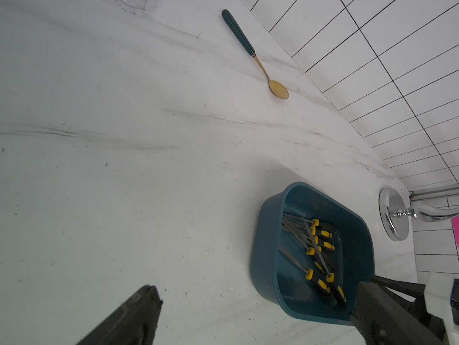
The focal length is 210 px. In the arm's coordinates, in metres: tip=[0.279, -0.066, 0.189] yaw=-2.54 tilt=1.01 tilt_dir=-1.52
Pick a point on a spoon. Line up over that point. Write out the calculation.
Spoon: pixel (277, 88)
Spot straight below the gripper: (145, 268)
Offset right in the image ≈ 0.201 m
Offset up in the image ≈ 0.309 m
Image right, in the arm's axes = (cos(yaw), sin(yaw)) = (cos(-2.54), sin(-2.54)) = (-0.824, -0.566)
Image up, in the arm's axes = (-sin(yaw), cos(yaw)) = (0.566, -0.824)
Move = offset right * image right + offset up * image up = 0.201 * (-0.824, -0.566) + 0.309 * (0.566, -0.824) = (0.009, -0.368) m
Goal = tip + move = (0.279, -0.066) + (0.009, -0.368) = (0.288, -0.434) m
Distance to move = sqrt(0.009^2 + (-0.368)^2) = 0.368 m
Lined up already (within 0.02 m)? 0.368 >= 0.02, so no
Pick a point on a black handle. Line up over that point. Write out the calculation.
Black handle: pixel (227, 16)
Spot straight below the gripper: (145, 268)
Offset right in the image ≈ 0.076 m
Offset up in the image ≈ 0.394 m
Image right, in the arm's axes = (cos(yaw), sin(yaw)) = (cos(-2.54), sin(-2.54)) = (-0.824, -0.566)
Image up, in the arm's axes = (-sin(yaw), cos(yaw)) = (0.566, -0.824)
Move = offset right * image right + offset up * image up = 0.076 * (-0.824, -0.566) + 0.394 * (0.566, -0.824) = (0.160, -0.368) m
Goal = tip + move = (0.279, -0.066) + (0.160, -0.368) = (0.439, -0.434) m
Distance to move = sqrt(0.160^2 + (-0.368)^2) = 0.401 m
Lined up already (within 0.02 m)? 0.401 >= 0.02, so no
